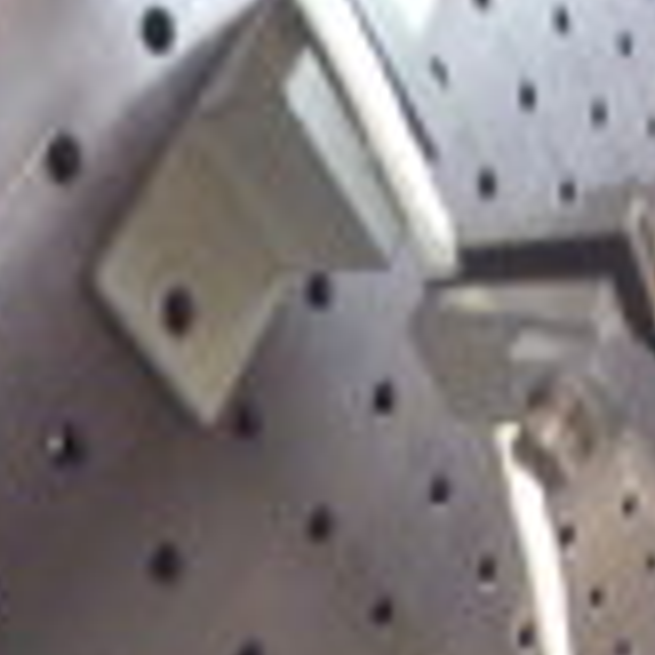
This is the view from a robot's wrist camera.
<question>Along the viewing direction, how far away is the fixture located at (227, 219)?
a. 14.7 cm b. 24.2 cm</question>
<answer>a</answer>
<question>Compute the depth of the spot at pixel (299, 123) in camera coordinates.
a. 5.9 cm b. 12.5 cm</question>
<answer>b</answer>
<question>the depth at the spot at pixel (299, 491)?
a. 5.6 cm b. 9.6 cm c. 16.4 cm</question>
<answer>c</answer>
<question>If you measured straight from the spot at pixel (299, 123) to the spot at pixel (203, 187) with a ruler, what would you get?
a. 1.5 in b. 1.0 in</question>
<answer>b</answer>
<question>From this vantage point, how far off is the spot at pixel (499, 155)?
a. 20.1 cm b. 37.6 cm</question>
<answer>a</answer>
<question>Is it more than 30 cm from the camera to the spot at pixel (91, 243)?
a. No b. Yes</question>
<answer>a</answer>
